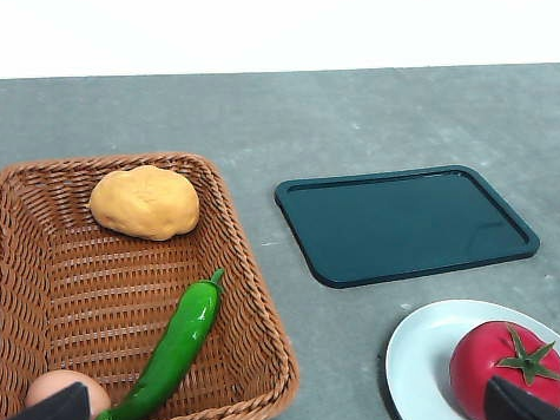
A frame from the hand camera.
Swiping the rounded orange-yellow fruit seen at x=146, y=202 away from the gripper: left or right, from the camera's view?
left
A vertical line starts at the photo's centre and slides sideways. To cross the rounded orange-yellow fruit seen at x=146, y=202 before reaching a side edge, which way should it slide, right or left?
left
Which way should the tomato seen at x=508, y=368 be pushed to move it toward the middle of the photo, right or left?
left
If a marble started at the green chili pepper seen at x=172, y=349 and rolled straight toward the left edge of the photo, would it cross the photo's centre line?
no
